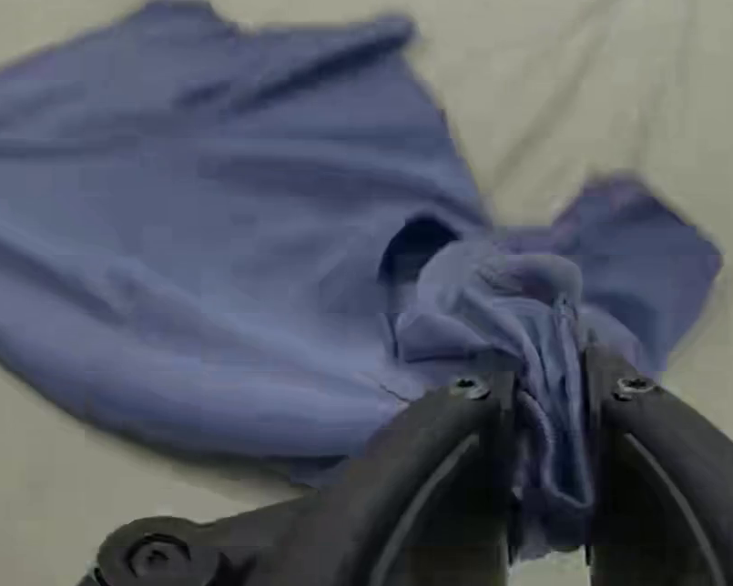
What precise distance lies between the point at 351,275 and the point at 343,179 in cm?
7.1

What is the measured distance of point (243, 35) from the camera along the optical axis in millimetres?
440

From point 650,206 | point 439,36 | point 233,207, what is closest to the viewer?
point 650,206

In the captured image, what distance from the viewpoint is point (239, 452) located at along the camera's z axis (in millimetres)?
217

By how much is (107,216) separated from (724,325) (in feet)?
1.16

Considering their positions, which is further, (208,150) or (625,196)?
(208,150)

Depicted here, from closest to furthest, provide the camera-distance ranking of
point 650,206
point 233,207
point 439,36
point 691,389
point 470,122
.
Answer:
point 691,389 → point 650,206 → point 233,207 → point 470,122 → point 439,36

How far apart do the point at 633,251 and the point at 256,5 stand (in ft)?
1.48

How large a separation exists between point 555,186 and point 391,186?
0.10 m

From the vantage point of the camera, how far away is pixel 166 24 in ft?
1.55

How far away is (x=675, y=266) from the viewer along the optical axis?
0.759ft

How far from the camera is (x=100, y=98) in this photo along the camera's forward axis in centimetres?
40.1

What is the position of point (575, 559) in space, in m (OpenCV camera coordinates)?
(0.072, 0.113, 0.186)

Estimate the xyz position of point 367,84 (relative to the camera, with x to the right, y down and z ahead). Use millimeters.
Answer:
(-4, -150, 360)

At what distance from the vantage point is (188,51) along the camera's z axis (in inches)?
17.06

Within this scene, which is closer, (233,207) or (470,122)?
(233,207)

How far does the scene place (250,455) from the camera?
0.693 ft

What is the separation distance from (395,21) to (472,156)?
177 millimetres

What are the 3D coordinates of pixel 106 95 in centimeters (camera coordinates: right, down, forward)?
(-23.7, -14.7, 40.6)

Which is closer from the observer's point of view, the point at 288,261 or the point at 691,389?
the point at 691,389

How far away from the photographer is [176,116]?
0.37 m

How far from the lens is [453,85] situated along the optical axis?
36.1cm

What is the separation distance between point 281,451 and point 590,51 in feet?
1.26
